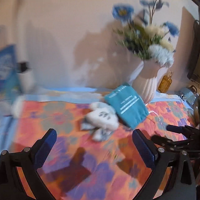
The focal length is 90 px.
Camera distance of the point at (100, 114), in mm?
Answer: 216 mm
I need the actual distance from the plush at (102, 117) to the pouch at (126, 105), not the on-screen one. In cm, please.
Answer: 8.6 cm
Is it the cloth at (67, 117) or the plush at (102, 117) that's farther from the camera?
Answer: The cloth
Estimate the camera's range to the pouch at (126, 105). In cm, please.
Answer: 25.7 cm
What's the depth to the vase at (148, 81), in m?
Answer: 0.273 m
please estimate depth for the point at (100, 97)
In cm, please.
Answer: 33.4 cm
